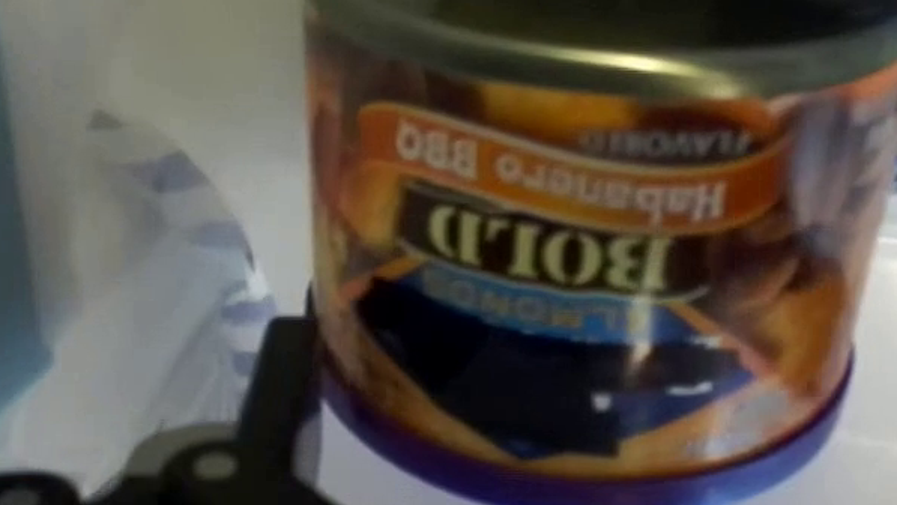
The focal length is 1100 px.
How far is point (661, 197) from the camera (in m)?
0.117
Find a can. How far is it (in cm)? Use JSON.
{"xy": [615, 65], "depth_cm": 11.1}
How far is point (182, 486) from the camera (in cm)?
11.1
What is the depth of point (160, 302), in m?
0.181
